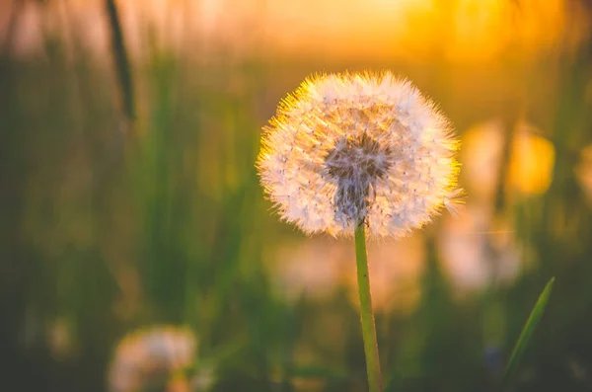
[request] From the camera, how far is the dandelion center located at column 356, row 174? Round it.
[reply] Approximately 21 cm.
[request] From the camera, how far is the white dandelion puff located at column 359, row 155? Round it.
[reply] Approximately 22 cm.
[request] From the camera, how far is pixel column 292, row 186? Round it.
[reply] Approximately 22 cm.
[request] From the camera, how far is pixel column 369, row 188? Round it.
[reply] Approximately 21 cm.
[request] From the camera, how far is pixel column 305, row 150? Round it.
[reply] Approximately 22 cm.
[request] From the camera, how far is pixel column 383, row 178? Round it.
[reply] Approximately 22 cm.
